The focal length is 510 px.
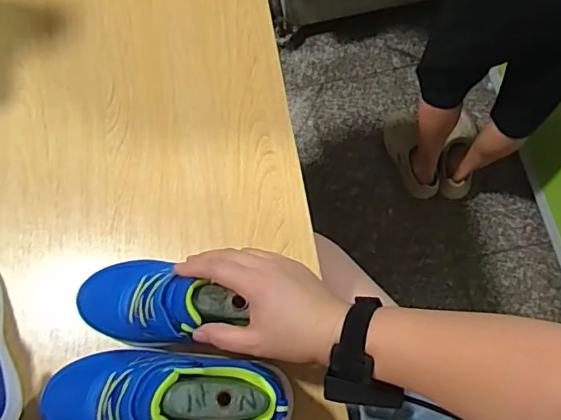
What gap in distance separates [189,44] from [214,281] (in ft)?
1.219

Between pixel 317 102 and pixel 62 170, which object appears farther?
pixel 317 102

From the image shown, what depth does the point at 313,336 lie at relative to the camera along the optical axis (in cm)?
41.9

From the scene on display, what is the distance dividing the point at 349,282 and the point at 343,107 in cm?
97.6

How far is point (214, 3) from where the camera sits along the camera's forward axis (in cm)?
70.4

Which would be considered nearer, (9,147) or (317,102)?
(9,147)

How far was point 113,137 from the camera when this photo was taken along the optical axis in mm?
643

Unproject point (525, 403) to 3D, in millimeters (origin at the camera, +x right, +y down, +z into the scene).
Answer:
(165, 130, 346)

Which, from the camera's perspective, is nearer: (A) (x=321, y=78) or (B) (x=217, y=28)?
(B) (x=217, y=28)

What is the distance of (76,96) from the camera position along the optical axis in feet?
2.215

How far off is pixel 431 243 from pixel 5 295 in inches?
40.56

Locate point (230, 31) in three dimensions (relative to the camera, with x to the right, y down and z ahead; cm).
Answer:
(-6.7, -23.9, 68.3)

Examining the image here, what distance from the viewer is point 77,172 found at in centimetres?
63.0

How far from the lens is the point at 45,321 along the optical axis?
0.576 meters

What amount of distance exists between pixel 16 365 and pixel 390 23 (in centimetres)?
137.5

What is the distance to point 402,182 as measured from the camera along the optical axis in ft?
4.531

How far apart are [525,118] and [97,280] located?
0.841m

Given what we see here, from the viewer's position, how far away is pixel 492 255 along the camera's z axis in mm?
1297

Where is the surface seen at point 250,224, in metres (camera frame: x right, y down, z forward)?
(-0.033, 0.016, 0.589)

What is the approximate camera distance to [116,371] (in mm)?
490

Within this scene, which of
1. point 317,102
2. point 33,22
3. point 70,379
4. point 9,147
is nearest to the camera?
point 70,379

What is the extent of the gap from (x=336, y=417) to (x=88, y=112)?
0.471m

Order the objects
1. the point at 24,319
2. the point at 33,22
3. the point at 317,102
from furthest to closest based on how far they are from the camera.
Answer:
the point at 317,102 > the point at 33,22 > the point at 24,319
